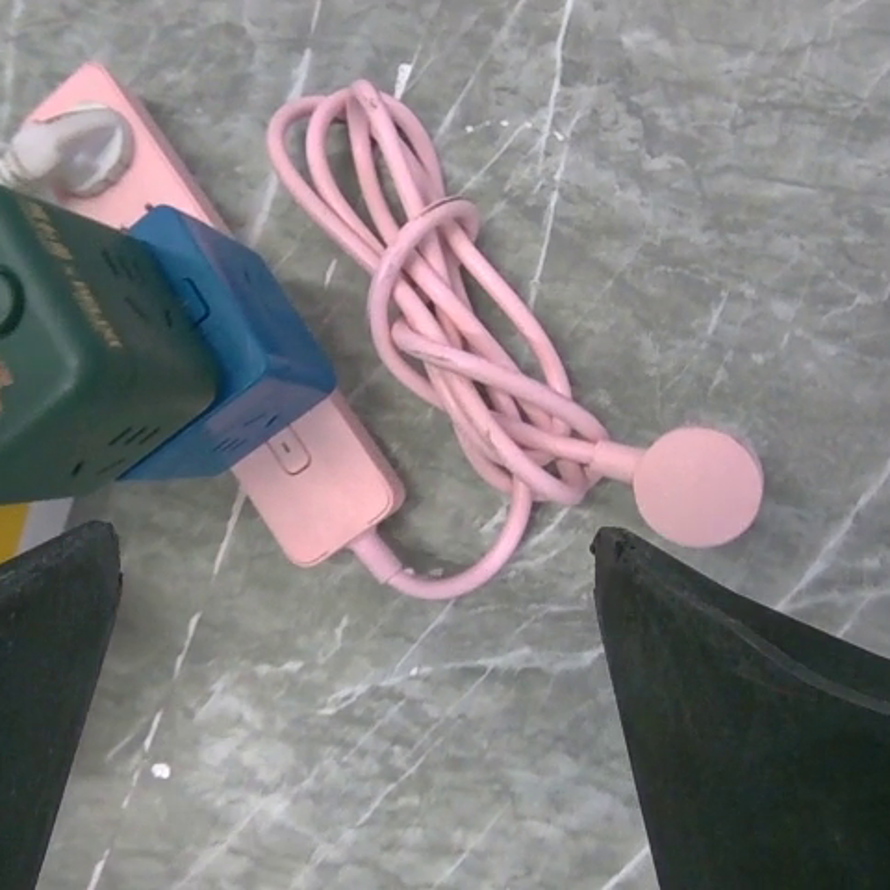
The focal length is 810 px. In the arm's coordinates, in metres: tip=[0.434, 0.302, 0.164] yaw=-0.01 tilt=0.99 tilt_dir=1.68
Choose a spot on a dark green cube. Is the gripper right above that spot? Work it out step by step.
Dark green cube: pixel (17, 338)
Spot straight below the gripper: (444, 535)
Gap right in the image ≈ -0.070 m
Gap up in the image ≈ 0.041 m
Image right, in the arm's axes = (cos(yaw), sin(yaw)) = (cos(-0.01), sin(-0.01)) = (1.000, -0.010)
Image up, in the arm's axes = (-sin(yaw), cos(yaw)) = (0.010, 1.000)
Move = gap right × image right + gap up × image up = -0.070 × (1.000, -0.010) + 0.041 × (0.010, 1.000) = (-0.070, 0.042) m
Goal = tip + move = (0.434, 0.302) + (-0.070, 0.042) = (0.364, 0.344) m
Distance to move = √((-0.070)² + 0.042²) = 0.082 m
Lined up (within 0.02 m)? 0.082 ≥ 0.02, so no
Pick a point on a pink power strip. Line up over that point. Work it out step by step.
Pink power strip: pixel (321, 486)
Spot straight below the gripper: (444, 535)
Gap right in the image ≈ -0.038 m
Gap up in the image ≈ 0.017 m
Image right, in the arm's axes = (cos(yaw), sin(yaw)) = (cos(-0.01), sin(-0.01)) = (1.000, -0.010)
Image up, in the arm's axes = (-sin(yaw), cos(yaw)) = (0.010, 1.000)
Move = gap right × image right + gap up × image up = -0.038 × (1.000, -0.010) + 0.017 × (0.010, 1.000) = (-0.038, 0.017) m
Goal = tip + move = (0.434, 0.302) + (-0.038, 0.017) = (0.396, 0.319) m
Distance to move = √((-0.038)² + 0.017²) = 0.042 m
Lined up already (within 0.02 m)? 0.042 ≥ 0.02, so no
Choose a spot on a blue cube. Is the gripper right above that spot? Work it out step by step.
Blue cube: pixel (273, 366)
Spot straight below the gripper: (444, 535)
Gap right in the image ≈ -0.034 m
Gap up in the image ≈ 0.046 m
Image right, in the arm's axes = (cos(yaw), sin(yaw)) = (cos(-0.01), sin(-0.01)) = (1.000, -0.010)
Image up, in the arm's axes = (-sin(yaw), cos(yaw)) = (0.010, 1.000)
Move = gap right × image right + gap up × image up = -0.034 × (1.000, -0.010) + 0.046 × (0.010, 1.000) = (-0.034, 0.046) m
Goal = tip + move = (0.434, 0.302) + (-0.034, 0.046) = (0.400, 0.348) m
Distance to move = √((-0.034)² + 0.046²) = 0.057 m
Lined up (within 0.02 m)? 0.057 ≥ 0.02, so no
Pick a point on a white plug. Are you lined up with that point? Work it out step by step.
White plug: pixel (65, 152)
Spot straight below the gripper: (444, 535)
Gap right in the image ≈ -0.124 m
Gap up in the image ≈ 0.132 m
Image right, in the arm's axes = (cos(yaw), sin(yaw)) = (cos(-0.01), sin(-0.01)) = (1.000, -0.010)
Image up, in the arm's axes = (-sin(yaw), cos(yaw)) = (0.010, 1.000)
Move = gap right × image right + gap up × image up = -0.124 × (1.000, -0.010) + 0.132 × (0.010, 1.000) = (-0.123, 0.133) m
Goal = tip + move = (0.434, 0.302) + (-0.123, 0.133) = (0.311, 0.435) m
Distance to move = √((-0.123)² + 0.133²) = 0.181 m
Lined up (within 0.02 m)? 0.181 ≥ 0.02, so no
